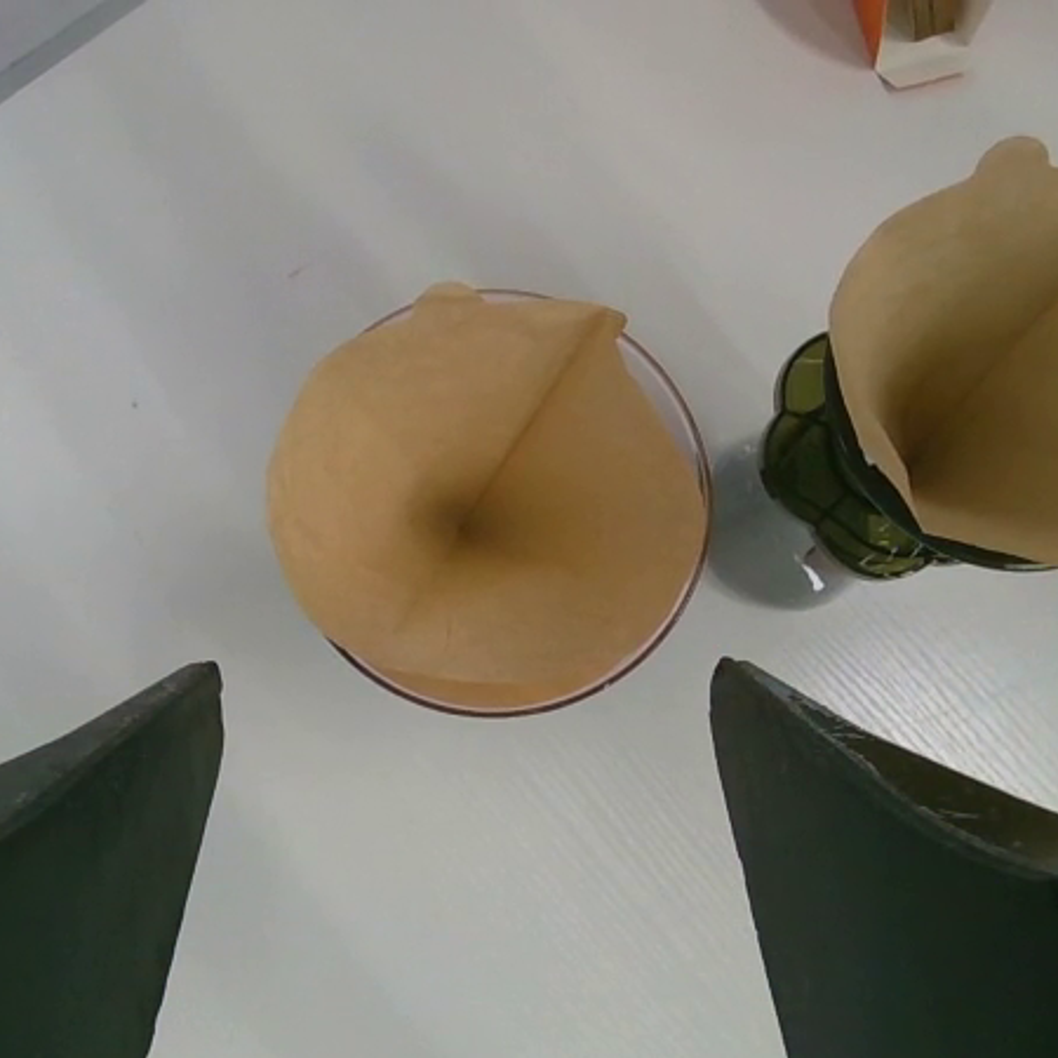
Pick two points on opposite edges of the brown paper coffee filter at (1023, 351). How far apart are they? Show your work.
Real size: about 11.1 cm
Endpoints: (992, 152), (1056, 563)
Size in the image = sqrt((1056 - 992)^2 + (563 - 152)^2) = 416 px
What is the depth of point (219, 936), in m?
0.43
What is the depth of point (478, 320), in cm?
23.9
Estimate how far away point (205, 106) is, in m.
0.48
